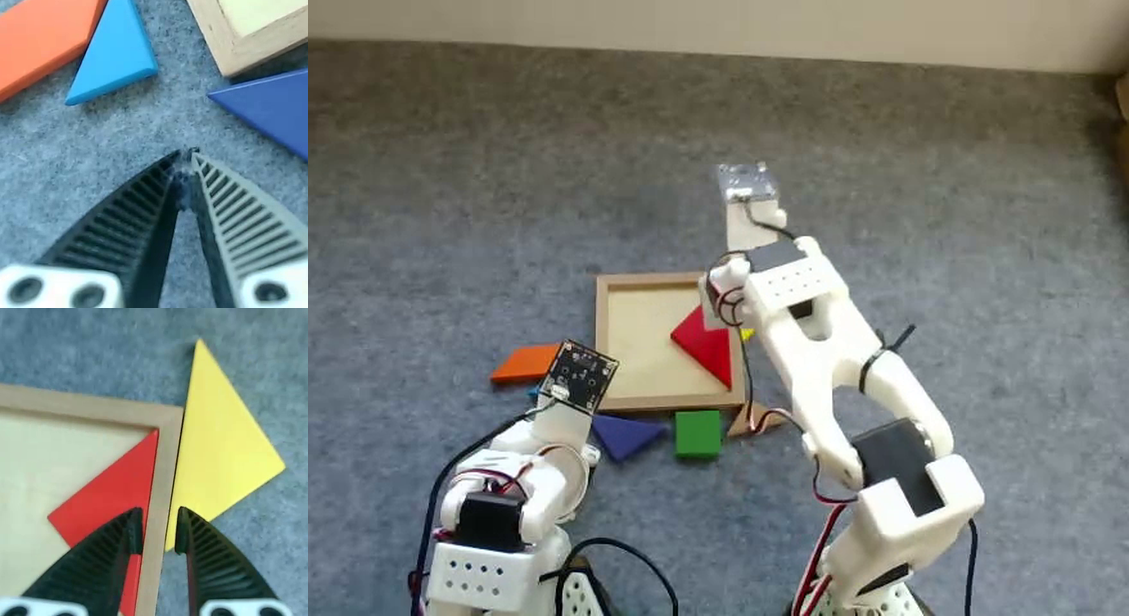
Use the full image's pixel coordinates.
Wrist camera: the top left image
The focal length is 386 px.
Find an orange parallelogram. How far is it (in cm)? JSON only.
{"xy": [47, 25], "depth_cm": 13.6}
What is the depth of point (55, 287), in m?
0.070
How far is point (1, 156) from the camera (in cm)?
14.6
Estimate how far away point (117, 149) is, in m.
0.139
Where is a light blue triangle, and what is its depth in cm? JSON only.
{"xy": [113, 46], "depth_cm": 13.2}
